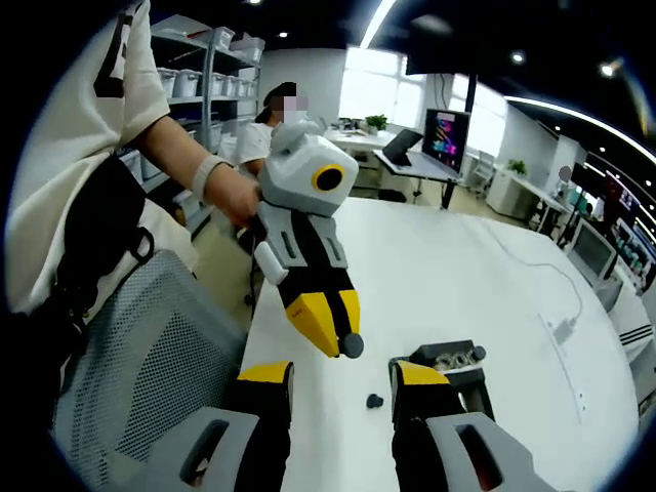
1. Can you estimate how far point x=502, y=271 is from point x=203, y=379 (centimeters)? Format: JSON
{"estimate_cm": 63.5}
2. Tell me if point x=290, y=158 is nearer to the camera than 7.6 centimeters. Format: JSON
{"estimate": false}
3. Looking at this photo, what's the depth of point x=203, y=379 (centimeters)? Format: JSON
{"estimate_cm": 19.0}
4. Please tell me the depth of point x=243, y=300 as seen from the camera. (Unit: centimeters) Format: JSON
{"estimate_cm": 118.8}
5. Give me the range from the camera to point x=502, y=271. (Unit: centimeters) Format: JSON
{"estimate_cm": 43.7}
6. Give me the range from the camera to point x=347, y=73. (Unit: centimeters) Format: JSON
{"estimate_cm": 307.5}
